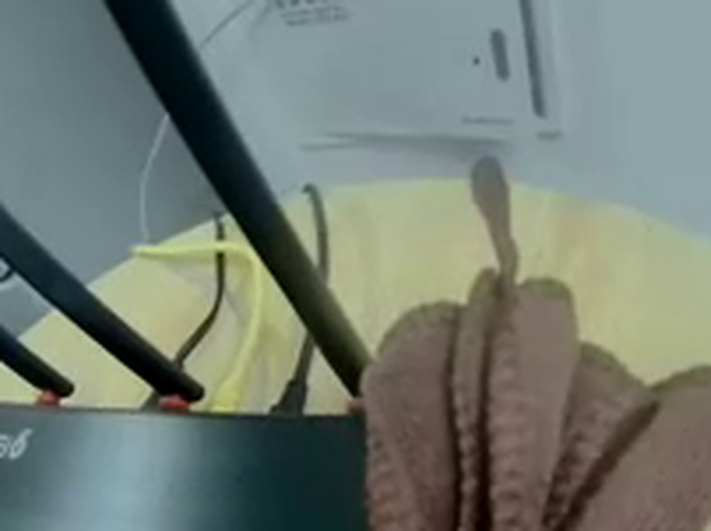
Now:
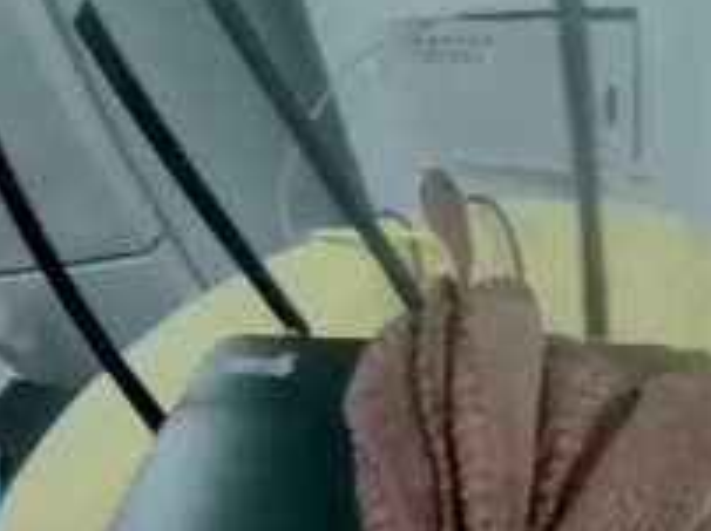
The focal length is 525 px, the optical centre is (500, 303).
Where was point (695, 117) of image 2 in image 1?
[603, 59]
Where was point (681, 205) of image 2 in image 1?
[600, 163]
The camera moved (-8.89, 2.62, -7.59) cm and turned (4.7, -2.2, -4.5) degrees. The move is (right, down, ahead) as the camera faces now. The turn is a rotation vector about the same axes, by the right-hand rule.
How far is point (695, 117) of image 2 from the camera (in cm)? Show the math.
In image 1: (603, 59)
Lens distortion: too large to triangulate
Depth by eye ≈ 57.0 cm
